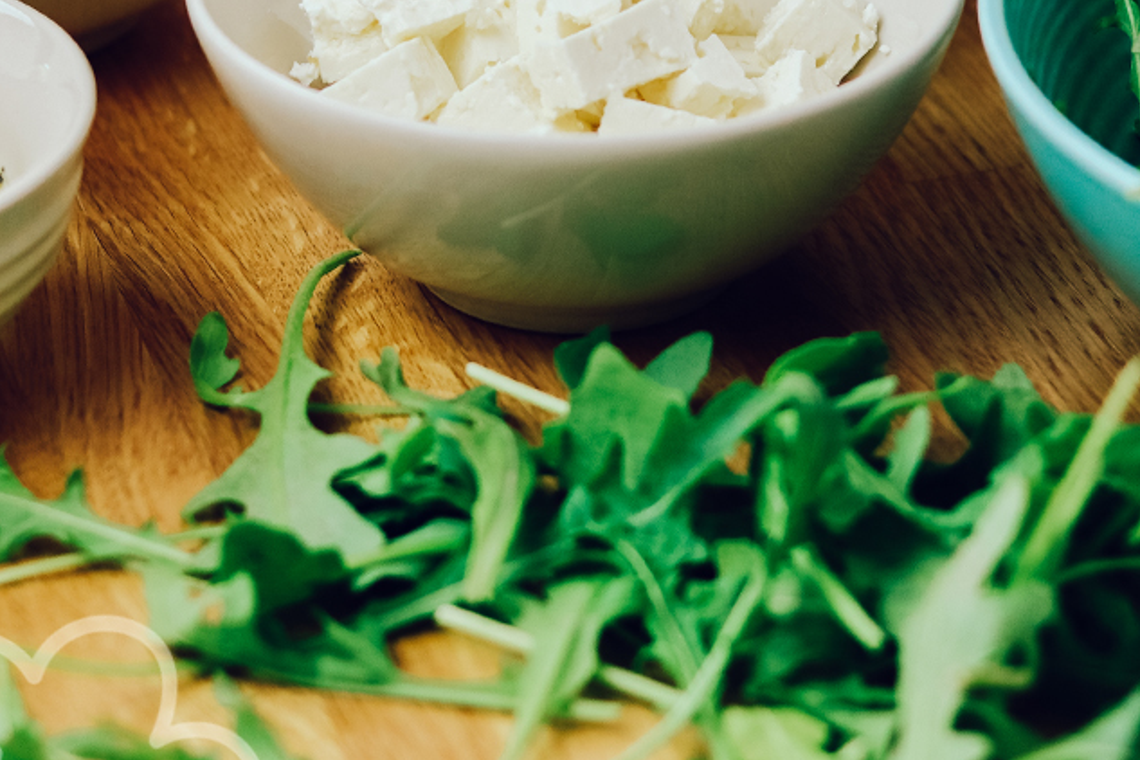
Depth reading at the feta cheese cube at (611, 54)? 35.7cm
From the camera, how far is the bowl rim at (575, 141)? 32.8cm
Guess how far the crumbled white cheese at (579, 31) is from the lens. 36.3cm
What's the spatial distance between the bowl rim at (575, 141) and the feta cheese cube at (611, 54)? 3.2cm
